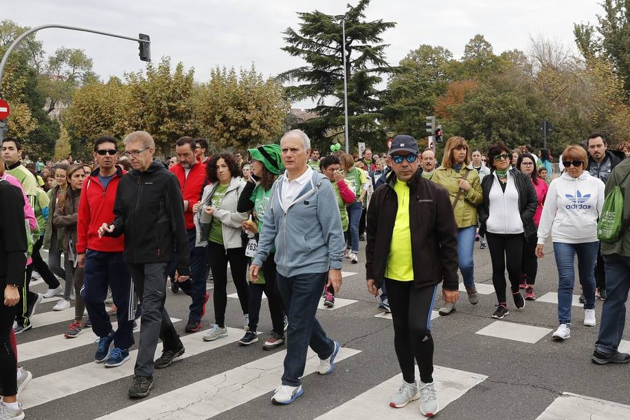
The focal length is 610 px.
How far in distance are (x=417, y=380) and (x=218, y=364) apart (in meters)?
1.76

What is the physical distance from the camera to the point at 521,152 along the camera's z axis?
38.8ft

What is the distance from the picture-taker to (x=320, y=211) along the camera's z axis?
4629 mm

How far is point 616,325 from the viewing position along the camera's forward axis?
5.38 meters

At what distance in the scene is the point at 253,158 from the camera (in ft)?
19.1

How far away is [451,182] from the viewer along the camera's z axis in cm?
746

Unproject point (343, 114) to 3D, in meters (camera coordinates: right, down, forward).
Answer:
(1.92, -6.66, 42.76)

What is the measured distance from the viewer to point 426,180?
4.46m

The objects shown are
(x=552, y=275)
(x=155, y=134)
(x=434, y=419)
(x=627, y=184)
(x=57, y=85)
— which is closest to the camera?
(x=434, y=419)

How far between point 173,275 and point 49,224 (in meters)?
1.91

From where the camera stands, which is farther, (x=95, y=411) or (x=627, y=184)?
(x=627, y=184)

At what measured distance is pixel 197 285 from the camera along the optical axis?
6.58 meters

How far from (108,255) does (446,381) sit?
3.05 meters

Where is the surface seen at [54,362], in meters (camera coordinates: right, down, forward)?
(-2.42, 1.41, 5.59)

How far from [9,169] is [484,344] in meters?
5.38

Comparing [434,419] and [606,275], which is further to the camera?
[606,275]

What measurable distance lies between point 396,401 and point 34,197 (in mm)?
5026

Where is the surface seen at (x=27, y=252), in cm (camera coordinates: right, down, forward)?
(-208, 31, 434)

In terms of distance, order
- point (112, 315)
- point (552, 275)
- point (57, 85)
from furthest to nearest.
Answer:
1. point (57, 85)
2. point (552, 275)
3. point (112, 315)

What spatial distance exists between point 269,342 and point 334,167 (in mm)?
2785

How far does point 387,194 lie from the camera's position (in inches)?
175

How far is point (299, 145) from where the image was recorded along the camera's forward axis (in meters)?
4.70

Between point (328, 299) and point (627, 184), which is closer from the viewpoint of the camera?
point (627, 184)
